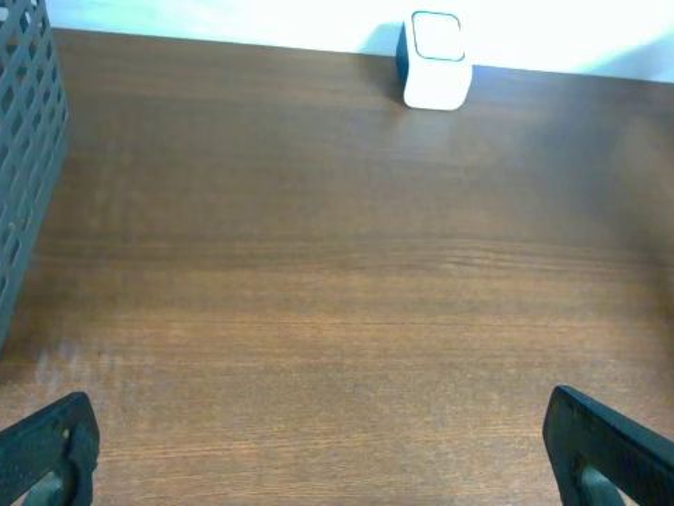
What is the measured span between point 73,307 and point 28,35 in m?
0.224

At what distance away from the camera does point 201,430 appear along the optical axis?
34.5 cm

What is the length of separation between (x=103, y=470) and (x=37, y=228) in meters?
0.227

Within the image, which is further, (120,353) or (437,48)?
(437,48)

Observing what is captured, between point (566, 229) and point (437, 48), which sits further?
point (437, 48)

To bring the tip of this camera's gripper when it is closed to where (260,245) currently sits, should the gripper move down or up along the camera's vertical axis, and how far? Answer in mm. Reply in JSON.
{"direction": "up", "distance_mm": 42}

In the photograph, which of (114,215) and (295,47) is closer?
(114,215)

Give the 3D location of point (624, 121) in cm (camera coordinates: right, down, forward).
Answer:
(45.1, -20.7, 72.4)

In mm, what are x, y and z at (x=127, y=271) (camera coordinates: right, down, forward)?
(-196, 18, 417)

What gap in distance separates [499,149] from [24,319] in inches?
22.87

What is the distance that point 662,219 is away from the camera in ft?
1.931

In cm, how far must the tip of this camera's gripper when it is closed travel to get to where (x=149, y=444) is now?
29.4

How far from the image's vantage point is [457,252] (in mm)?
498

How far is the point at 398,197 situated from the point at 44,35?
0.381 m

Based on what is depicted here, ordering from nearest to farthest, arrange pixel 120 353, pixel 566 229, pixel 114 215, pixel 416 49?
1. pixel 120 353
2. pixel 114 215
3. pixel 566 229
4. pixel 416 49

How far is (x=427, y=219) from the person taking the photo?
522mm

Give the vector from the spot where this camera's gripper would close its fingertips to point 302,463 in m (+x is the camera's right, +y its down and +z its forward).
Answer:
(-0.023, 0.125, 0.248)

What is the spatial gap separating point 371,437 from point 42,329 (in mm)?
286

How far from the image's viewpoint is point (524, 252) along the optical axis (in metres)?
0.514

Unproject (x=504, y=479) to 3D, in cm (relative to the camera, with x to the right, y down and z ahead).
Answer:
(13.2, 17.9, 36.0)

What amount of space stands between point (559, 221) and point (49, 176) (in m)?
0.563

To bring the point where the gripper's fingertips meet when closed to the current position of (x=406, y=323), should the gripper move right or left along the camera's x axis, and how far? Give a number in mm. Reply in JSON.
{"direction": "right", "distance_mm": 69}

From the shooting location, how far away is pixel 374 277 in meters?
0.460

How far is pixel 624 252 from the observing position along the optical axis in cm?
53.9

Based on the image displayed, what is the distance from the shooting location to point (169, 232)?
454 mm

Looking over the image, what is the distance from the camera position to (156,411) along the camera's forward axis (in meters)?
0.348

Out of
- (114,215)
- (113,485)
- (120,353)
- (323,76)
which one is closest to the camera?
(113,485)
